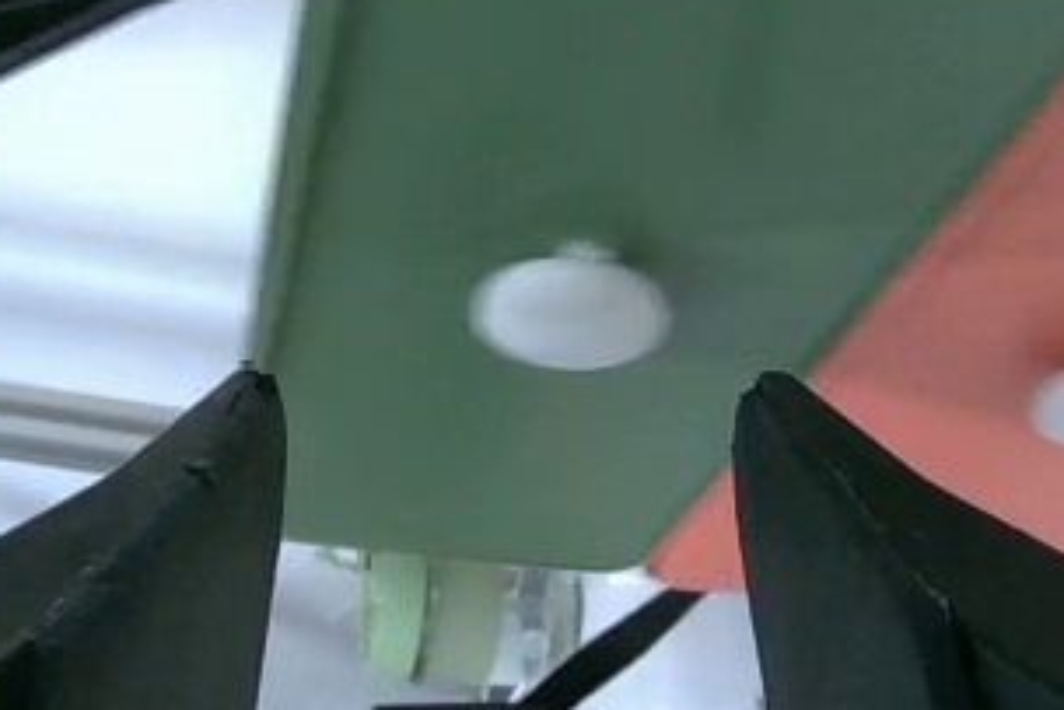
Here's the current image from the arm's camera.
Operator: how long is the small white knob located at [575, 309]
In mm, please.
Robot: 23 millimeters.
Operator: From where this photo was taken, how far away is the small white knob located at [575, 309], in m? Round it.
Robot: 0.16 meters.
